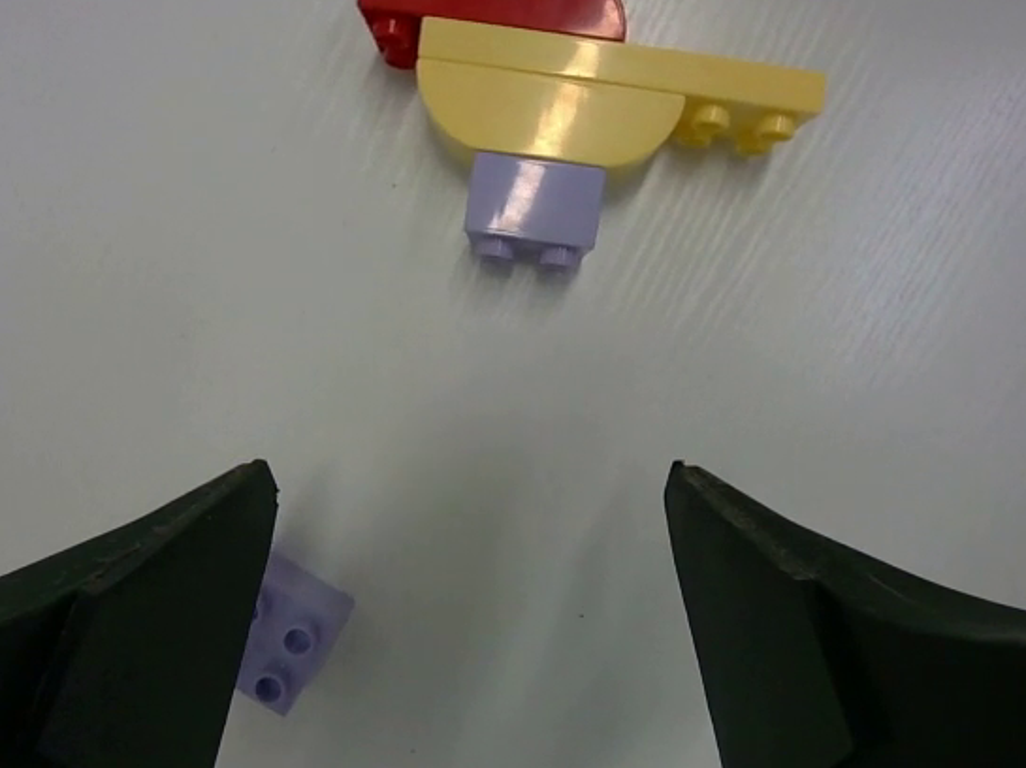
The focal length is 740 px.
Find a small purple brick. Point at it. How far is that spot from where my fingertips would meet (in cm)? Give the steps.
Where the fingertips would meet: pixel (466, 486), depth ≈ 14.9 cm
Small purple brick: pixel (302, 614), depth ≈ 19.6 cm
Forward = object depth - fingertip depth = 19.6 - 14.9 = 4.7 cm
Right of the fingertips ≈ -4.6 cm
Down from the fingertips ≈ 4.0 cm
Total distance = sqrt(forward^2 + right^2 + down^2) = sqrt(4.7^2 + (-4.6)^2 + 4.0^2) = 7.7 cm
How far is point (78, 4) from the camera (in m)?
0.20
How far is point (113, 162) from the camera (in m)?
0.20
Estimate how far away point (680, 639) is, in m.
0.21
